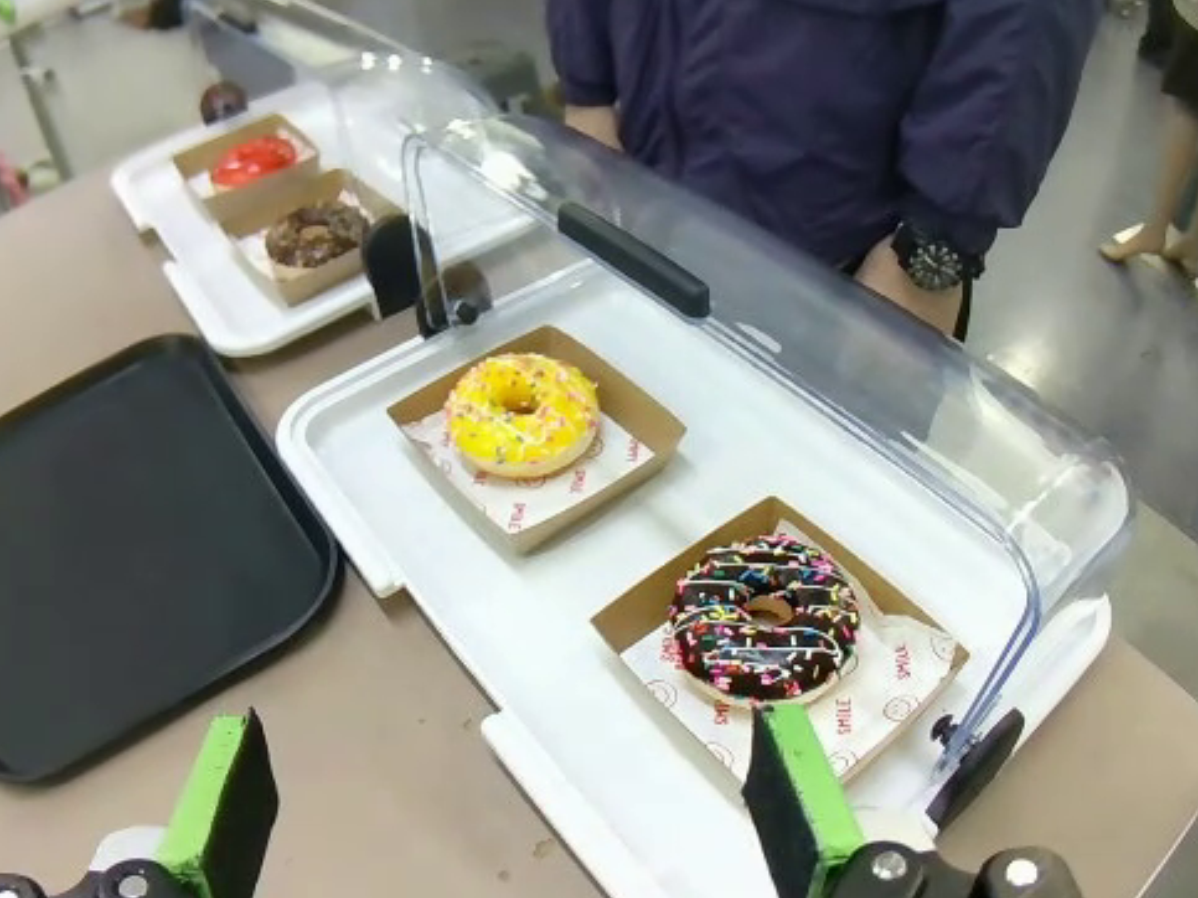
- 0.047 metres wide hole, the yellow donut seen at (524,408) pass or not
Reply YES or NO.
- NO
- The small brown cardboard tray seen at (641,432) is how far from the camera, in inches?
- Its depth is about 21.0 inches.
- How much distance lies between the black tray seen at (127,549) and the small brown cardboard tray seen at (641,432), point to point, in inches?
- My estimate is 13.0 inches.
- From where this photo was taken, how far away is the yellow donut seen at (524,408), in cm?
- The yellow donut seen at (524,408) sits about 53.2 centimetres away.
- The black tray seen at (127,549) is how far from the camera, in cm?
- Roughly 51.9 centimetres from the viewpoint.
